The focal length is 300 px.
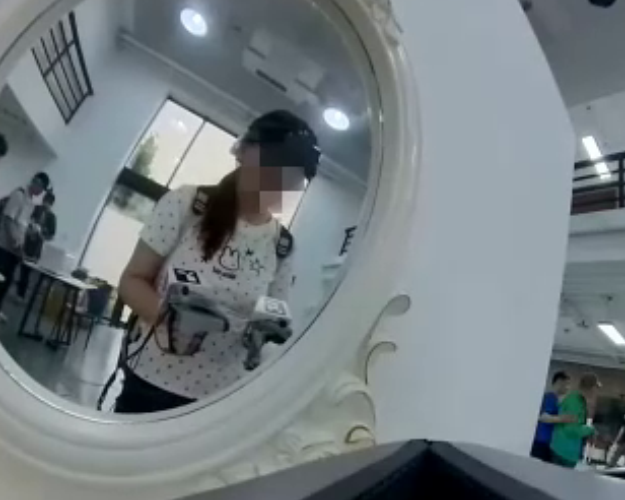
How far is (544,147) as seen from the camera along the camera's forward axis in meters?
0.671

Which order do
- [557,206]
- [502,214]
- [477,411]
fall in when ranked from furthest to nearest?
[557,206]
[502,214]
[477,411]

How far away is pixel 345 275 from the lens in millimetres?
355

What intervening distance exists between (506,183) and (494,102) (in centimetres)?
18.2

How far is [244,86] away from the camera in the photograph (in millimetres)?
361

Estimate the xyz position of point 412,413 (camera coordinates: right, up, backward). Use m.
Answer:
(0.131, -0.234, -0.383)

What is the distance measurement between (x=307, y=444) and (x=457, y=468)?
27.4 cm

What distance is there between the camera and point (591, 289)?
2664 millimetres

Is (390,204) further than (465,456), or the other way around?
(390,204)

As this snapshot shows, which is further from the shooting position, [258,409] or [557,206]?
[557,206]

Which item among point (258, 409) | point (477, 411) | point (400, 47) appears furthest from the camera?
point (477, 411)

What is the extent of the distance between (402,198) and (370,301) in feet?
0.453

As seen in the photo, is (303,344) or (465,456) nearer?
(465,456)

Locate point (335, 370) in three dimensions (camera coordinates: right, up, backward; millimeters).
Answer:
(20, -129, -318)

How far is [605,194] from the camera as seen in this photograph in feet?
7.646

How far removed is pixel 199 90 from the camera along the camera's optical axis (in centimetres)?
34.4

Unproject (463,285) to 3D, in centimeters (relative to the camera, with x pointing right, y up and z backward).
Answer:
(24.2, -5.5, -45.4)

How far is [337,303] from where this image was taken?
1.098 feet

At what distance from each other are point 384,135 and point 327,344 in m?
0.278

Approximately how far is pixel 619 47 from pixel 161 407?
508.3 cm

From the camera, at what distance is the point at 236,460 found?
0.274 metres

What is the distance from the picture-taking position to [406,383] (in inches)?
15.08

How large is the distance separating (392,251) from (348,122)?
0.178 m
